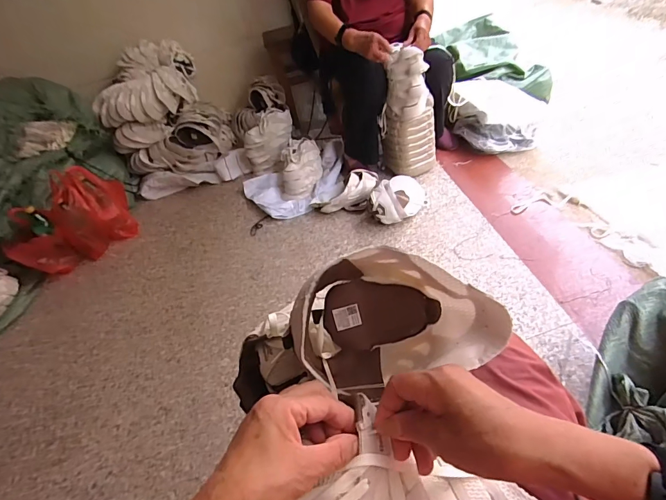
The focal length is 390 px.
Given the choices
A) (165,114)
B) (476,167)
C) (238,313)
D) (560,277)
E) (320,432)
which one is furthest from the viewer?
(165,114)

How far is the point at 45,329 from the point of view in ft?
4.32

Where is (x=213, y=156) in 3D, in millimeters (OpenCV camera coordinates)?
(-543, -434, 1887)

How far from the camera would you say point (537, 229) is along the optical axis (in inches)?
45.83

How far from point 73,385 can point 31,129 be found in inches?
39.09

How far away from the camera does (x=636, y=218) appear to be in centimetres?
134.3

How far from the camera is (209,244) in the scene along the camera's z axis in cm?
147.4

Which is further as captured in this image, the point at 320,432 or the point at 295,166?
the point at 295,166

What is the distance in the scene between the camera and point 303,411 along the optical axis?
0.966 ft

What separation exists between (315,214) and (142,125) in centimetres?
85.4

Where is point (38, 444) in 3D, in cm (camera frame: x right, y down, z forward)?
(-70.7, 47.1, 102.8)

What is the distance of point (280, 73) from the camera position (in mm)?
1894

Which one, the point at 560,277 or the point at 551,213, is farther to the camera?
the point at 551,213

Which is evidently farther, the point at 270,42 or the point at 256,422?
the point at 270,42

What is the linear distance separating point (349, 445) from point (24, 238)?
1.56 m

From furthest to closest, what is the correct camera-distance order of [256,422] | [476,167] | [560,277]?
[476,167]
[560,277]
[256,422]

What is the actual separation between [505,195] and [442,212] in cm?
23.2

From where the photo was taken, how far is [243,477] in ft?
0.84

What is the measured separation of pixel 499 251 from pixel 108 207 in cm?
141.7

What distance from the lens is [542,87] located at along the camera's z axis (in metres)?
1.71

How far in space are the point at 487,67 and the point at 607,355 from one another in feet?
4.63

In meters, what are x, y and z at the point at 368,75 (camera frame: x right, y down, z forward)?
(0.124, -0.586, 1.315)

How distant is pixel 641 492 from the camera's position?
0.696ft
